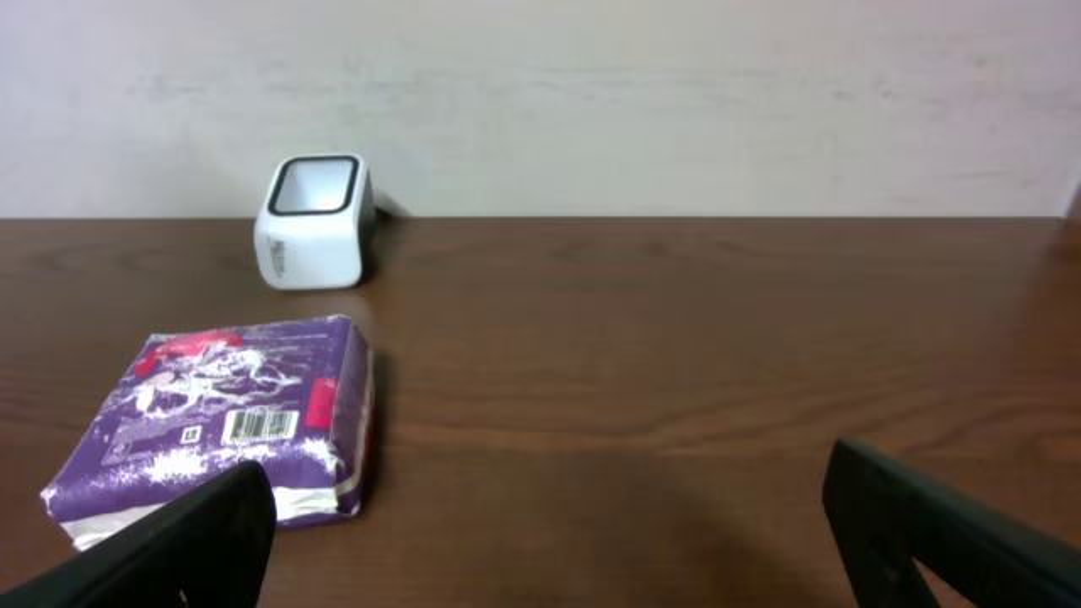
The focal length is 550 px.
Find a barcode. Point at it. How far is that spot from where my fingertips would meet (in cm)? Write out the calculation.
Where the fingertips would meet: at (534, 503), depth ≈ 9.5 cm
Barcode: at (254, 424), depth ≈ 25.7 cm
Ahead = object depth − fingertip depth = 25.7 − 9.5 = 16.2 cm
Right of the fingertips ≈ -13.3 cm
Down from the fingertips ≈ 2.3 cm
Total distance = √(ahead² + right² + down²) = √(16.2² + (-13.3)² + 2.3²) = 21.1 cm
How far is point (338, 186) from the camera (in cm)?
49.9
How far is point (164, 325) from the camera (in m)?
0.44
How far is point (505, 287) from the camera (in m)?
0.48
